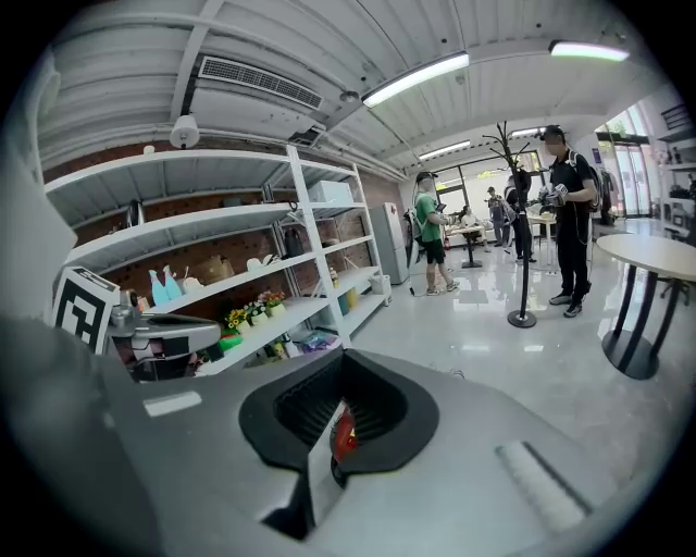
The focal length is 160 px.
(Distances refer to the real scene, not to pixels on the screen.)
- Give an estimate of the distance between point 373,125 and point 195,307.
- Approx. 11.5 feet
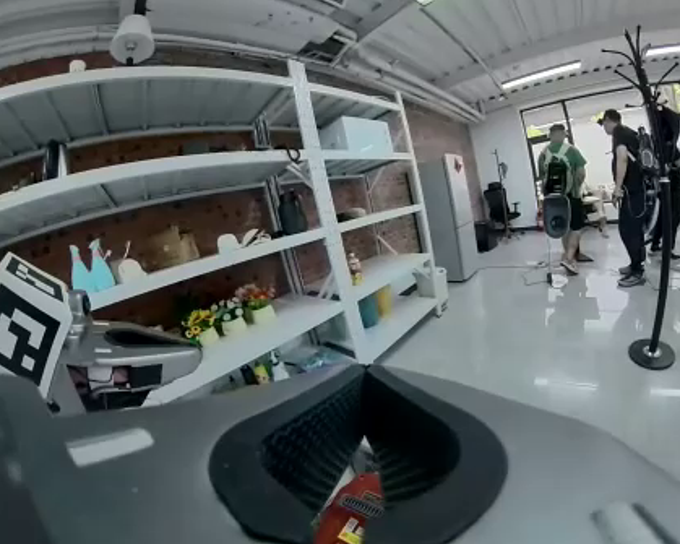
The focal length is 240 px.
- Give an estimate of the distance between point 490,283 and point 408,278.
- Approx. 3.1 feet
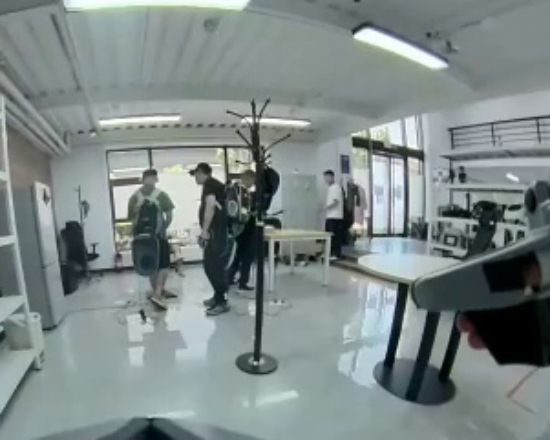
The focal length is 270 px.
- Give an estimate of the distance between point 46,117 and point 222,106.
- Approx. 9.1 feet
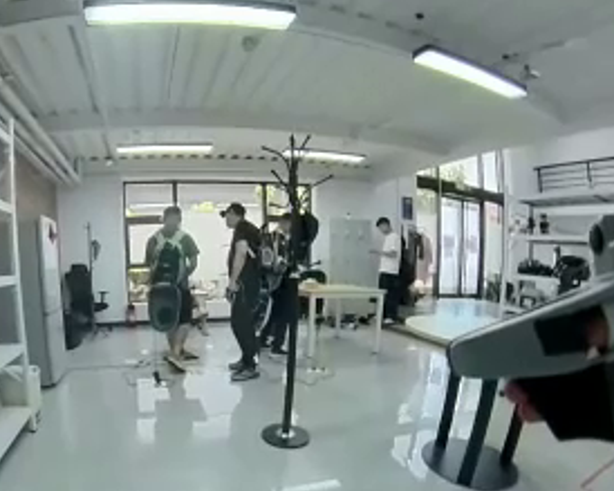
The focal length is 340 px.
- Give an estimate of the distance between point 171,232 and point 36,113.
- Approx. 7.1 feet
